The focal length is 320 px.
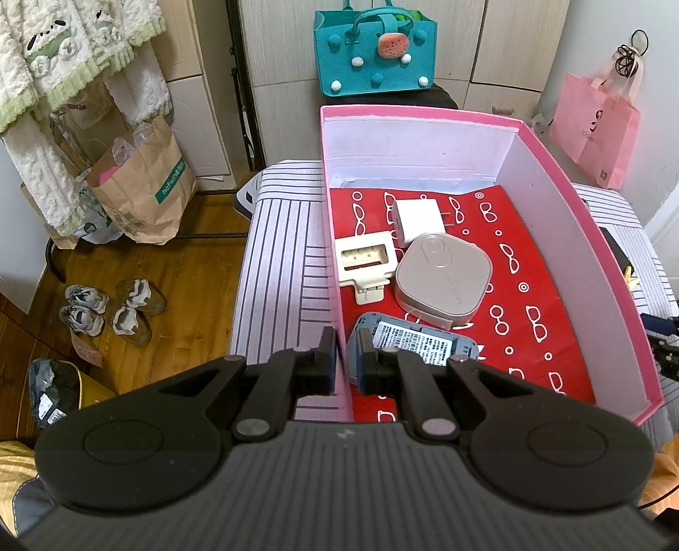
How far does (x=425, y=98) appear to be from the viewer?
29.72 inches

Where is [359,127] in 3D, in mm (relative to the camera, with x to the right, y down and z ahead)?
(16, -123, 273)

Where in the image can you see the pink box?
(335,271)

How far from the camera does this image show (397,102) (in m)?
0.74

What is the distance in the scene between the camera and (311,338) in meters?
0.25

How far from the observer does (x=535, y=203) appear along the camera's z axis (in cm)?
26.5

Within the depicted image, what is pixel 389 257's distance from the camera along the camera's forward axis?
25.7 centimetres

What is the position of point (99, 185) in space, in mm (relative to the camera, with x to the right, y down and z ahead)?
(-751, -236, 742)

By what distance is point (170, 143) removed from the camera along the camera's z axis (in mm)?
868

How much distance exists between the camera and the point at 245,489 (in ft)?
0.13

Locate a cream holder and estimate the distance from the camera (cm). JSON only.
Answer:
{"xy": [364, 258], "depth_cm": 26.3}

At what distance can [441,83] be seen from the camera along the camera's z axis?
90.0 cm

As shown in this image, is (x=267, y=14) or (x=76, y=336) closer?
(x=267, y=14)

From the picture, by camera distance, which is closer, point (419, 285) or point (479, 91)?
point (419, 285)

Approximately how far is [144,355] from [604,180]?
153.1cm

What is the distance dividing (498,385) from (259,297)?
0.23 m

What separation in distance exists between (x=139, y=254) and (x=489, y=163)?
125.9 centimetres

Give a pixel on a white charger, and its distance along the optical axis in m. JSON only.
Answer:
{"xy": [418, 218], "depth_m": 0.283}

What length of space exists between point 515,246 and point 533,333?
9.1 centimetres
